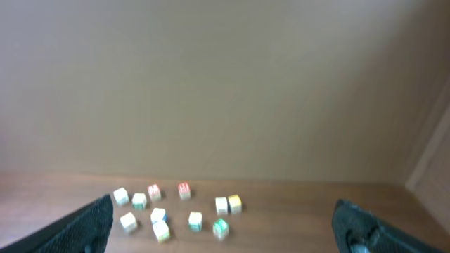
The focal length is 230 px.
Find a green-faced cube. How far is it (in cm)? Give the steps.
Location: (195, 221)
Edge pixels: (195, 212), (195, 231)
Size in pixels = 231 − 212 = 19 px
Actual size ≈ 4.8 cm
Depth = focal length × actual size / size in pixels = 230 × 4.8 / 19 = 58.1 cm
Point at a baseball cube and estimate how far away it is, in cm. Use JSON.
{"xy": [121, 194], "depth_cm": 66.6}
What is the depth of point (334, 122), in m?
0.63
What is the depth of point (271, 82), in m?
0.58
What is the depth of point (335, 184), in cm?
72.1
